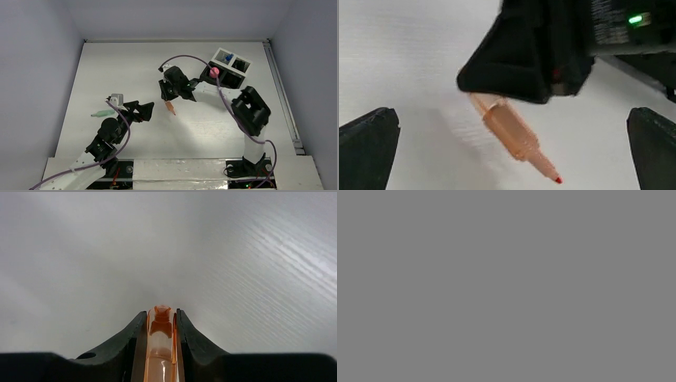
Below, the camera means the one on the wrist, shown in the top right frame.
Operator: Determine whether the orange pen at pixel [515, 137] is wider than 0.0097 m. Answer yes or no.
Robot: Yes.
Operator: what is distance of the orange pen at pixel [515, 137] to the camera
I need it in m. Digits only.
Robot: 0.311
